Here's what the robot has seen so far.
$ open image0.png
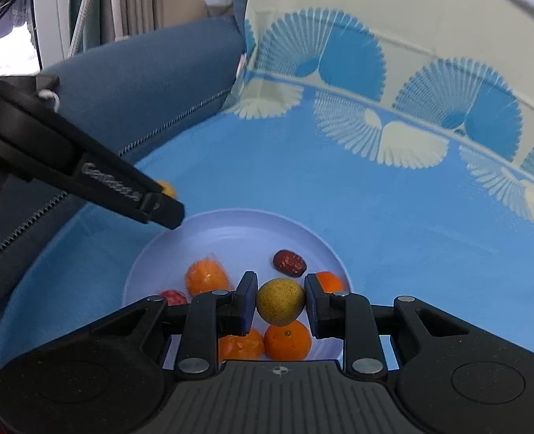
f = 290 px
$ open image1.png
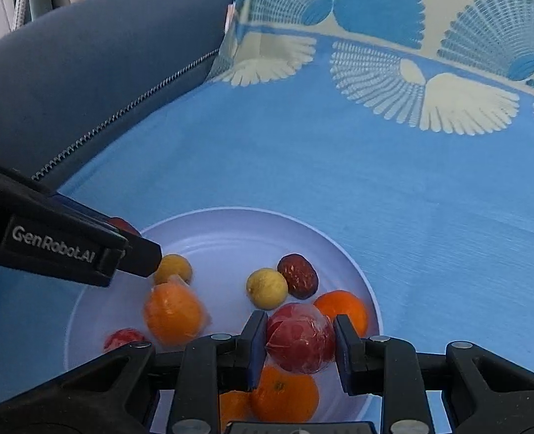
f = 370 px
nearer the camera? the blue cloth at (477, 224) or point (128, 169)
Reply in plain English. Of the blue cloth at (477, 224) and point (128, 169), nearest the camera position is the blue cloth at (477, 224).
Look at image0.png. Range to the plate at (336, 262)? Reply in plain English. The image puts the plate at (336, 262) at a depth of 277 mm.
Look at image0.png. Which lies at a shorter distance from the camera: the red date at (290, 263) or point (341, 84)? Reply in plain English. Of the two, the red date at (290, 263) and point (341, 84), the one nearest the camera is the red date at (290, 263).
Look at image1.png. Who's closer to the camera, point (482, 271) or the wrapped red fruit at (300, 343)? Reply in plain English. Comparing point (482, 271) with the wrapped red fruit at (300, 343), the nearer to the camera is the wrapped red fruit at (300, 343).
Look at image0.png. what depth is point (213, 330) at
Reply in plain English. Point (213, 330) lies at roughly 75 mm from the camera.
